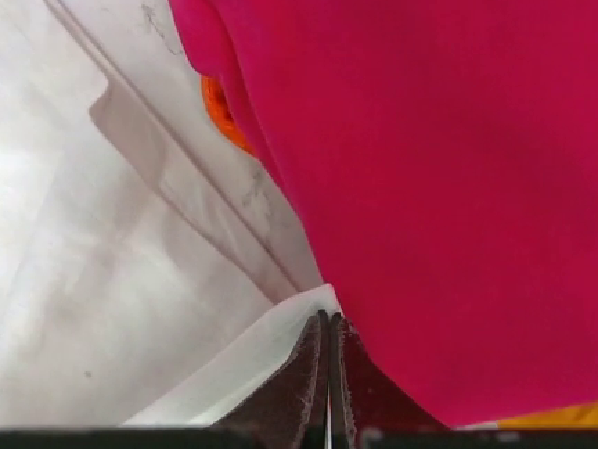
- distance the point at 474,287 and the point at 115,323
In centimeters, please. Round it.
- 13 centimeters
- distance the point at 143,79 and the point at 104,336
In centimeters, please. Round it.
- 9 centimeters
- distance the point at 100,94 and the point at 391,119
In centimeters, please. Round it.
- 12 centimeters
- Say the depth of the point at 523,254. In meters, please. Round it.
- 0.13 meters
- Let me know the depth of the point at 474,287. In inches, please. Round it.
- 6 inches
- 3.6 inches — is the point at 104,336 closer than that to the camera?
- No
